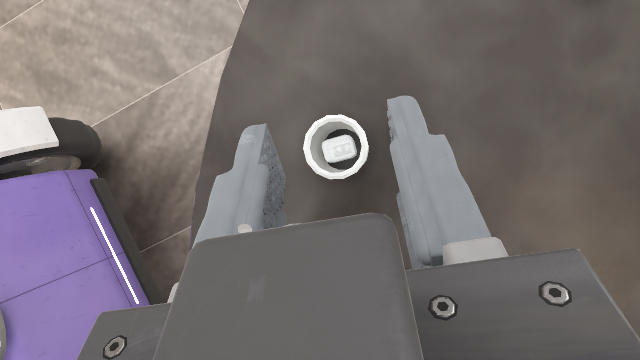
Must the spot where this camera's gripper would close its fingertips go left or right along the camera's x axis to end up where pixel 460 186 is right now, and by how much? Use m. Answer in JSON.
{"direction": "right", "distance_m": 0.031}

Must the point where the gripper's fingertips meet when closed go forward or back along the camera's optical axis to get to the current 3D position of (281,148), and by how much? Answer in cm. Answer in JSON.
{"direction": "forward", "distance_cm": 7.7}

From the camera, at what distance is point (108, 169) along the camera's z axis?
878 mm

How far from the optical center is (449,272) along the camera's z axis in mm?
71

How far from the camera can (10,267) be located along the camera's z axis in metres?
0.547

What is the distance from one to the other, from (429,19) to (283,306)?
0.696ft

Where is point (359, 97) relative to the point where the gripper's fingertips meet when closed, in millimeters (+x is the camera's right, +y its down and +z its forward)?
(18, -32, 69)

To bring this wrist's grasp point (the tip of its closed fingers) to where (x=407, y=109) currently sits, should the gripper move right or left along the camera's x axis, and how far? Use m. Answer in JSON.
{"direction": "right", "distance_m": 0.025}

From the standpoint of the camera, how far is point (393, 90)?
22.4cm

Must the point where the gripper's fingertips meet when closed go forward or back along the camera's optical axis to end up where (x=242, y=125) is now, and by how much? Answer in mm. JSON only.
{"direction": "forward", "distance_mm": 79}

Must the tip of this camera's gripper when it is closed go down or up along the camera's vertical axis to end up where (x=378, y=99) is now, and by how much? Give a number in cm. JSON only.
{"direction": "up", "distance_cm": 3.1}

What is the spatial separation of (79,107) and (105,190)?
0.905 feet

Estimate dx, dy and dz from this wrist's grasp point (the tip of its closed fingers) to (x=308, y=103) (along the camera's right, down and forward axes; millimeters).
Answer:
(-12, -29, 73)

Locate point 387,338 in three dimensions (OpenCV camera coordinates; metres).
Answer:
(0.007, 0.017, 0.041)

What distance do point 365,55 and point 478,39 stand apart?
62 mm

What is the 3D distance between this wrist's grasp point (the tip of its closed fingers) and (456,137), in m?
0.096

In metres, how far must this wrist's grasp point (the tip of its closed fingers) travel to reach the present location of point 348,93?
0.079

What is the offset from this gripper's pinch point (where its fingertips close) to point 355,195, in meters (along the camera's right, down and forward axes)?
(0.016, 0.025, 0.073)

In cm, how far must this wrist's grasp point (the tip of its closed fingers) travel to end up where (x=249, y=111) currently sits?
9.5

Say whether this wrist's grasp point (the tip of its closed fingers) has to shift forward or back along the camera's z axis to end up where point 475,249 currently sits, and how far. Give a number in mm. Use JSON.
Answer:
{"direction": "back", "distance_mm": 74}
